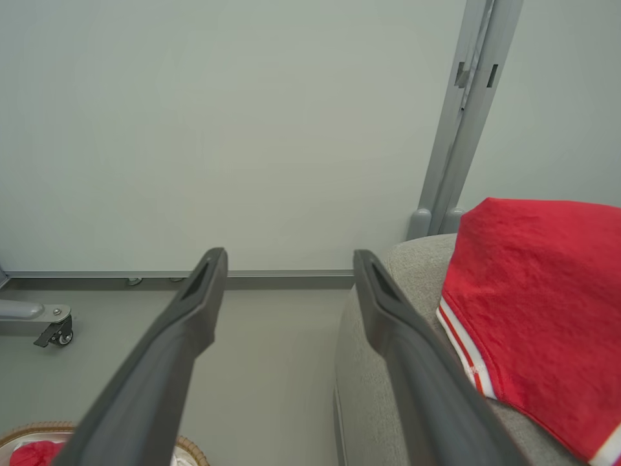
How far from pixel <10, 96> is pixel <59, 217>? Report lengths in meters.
0.240 meters or so.
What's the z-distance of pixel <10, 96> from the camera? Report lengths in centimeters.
The camera is 47.0 centimeters from pixel <10, 96>.
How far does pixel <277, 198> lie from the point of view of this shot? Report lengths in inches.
Somewhere near 24.6 inches.
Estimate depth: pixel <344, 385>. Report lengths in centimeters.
Its depth is about 39.1 centimeters.
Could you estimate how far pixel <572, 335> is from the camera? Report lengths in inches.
That's 8.1 inches.
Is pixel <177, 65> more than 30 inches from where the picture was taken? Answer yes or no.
no
